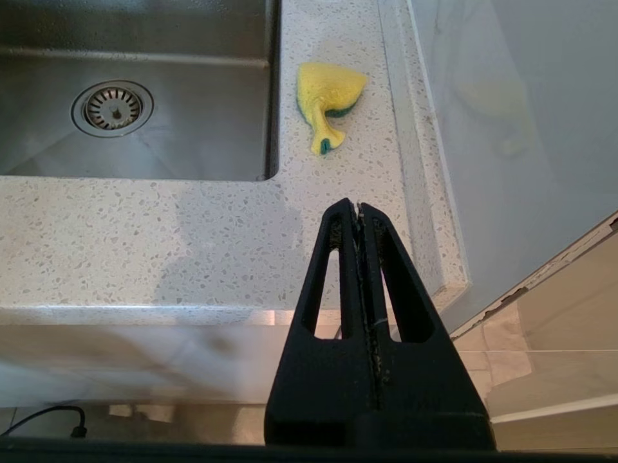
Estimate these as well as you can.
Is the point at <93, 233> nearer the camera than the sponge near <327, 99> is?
yes
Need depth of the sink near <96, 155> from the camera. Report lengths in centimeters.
57.4 centimeters
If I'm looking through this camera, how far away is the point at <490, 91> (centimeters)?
23.0 centimeters
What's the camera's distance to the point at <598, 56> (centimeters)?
15.3 centimeters
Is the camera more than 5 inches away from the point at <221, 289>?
yes
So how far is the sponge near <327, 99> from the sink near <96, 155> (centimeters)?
39.0 centimeters
